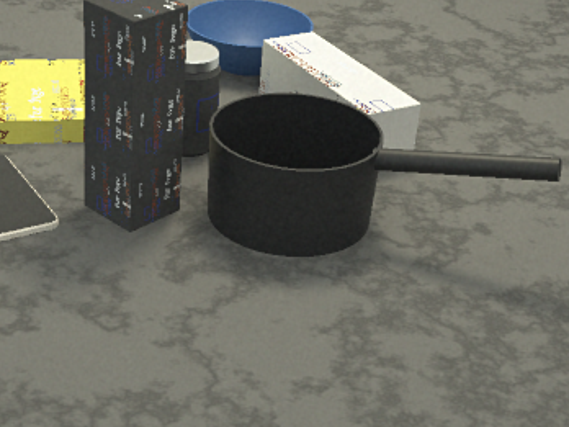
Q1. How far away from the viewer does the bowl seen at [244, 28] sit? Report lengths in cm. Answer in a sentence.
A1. It's 156.7 cm away.

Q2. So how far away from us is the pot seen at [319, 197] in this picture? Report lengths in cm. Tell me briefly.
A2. Looks like 110.5 cm.

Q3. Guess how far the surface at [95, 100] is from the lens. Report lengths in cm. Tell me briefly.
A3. Somewhere near 111.5 cm.

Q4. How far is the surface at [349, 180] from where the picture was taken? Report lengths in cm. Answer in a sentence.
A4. Its depth is about 111.1 cm.

